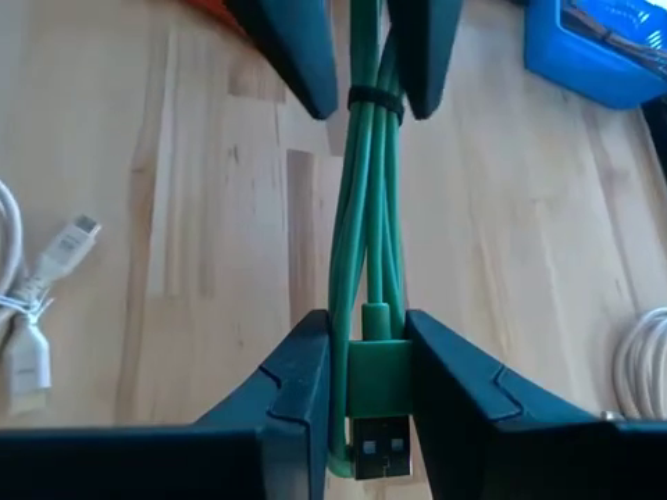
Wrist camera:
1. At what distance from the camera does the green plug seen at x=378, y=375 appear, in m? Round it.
0.09 m
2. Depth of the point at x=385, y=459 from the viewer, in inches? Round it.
4 in
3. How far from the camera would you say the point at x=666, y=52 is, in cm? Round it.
43 cm
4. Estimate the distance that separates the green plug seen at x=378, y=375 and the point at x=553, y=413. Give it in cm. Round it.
4 cm
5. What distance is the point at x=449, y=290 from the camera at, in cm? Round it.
34 cm
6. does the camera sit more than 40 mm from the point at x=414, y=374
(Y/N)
Y
